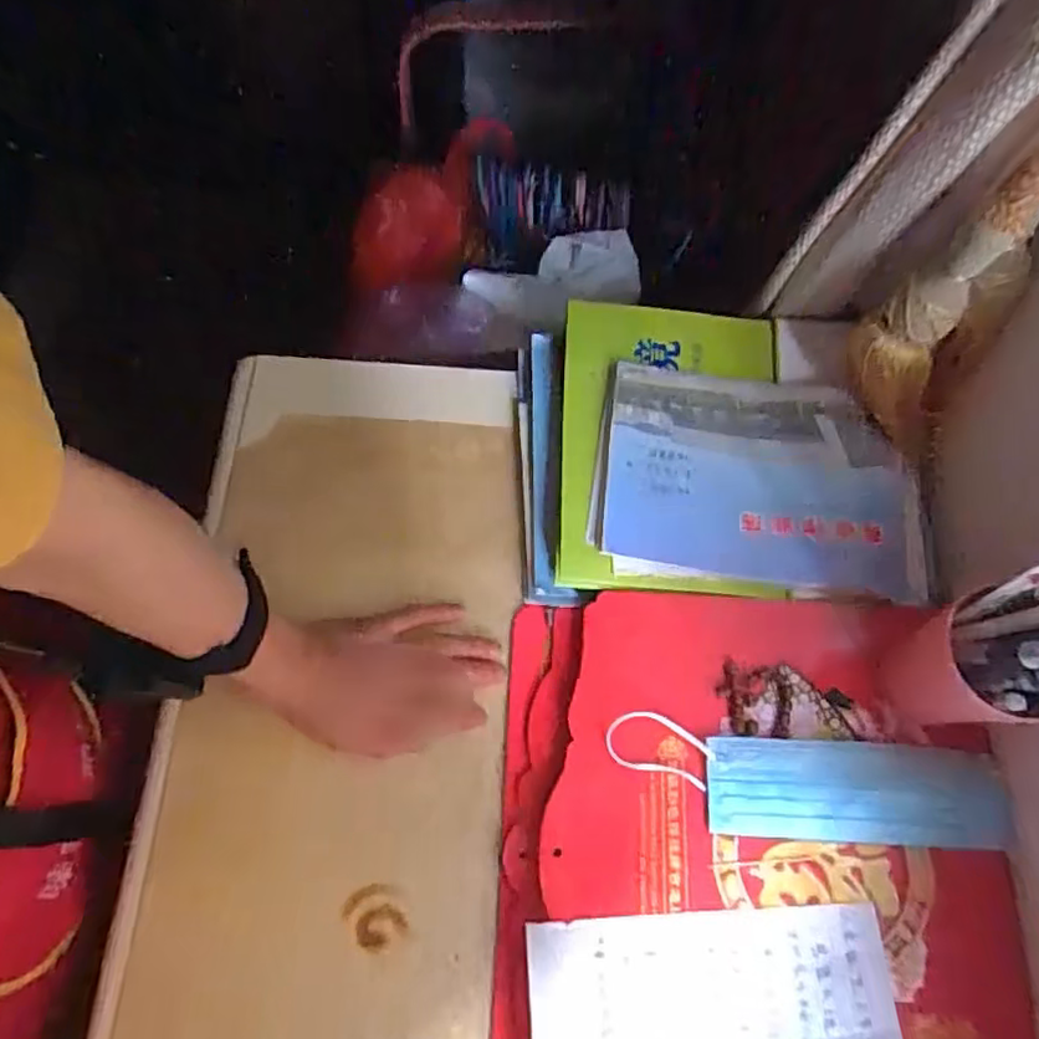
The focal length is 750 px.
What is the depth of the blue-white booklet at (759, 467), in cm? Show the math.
Edges: (596, 473), (920, 512)
True size ≈ 22.9 cm
Size in the image = √((920 − 596)² + (512 − 473)²) = 326 px
Distance from the camera = focal length × true size / size in the image = 750 × 22.9 / 326 = 52.7 cm
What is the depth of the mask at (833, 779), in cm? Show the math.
Edges: (608, 756), (1010, 805)
True size ≈ 25.0 cm
Size in the image = √((1010 − 608)² + (805 − 756)²) = 405 px
Distance from the camera = focal length × true size / size in the image = 750 × 25.0 / 405 = 46.3 cm
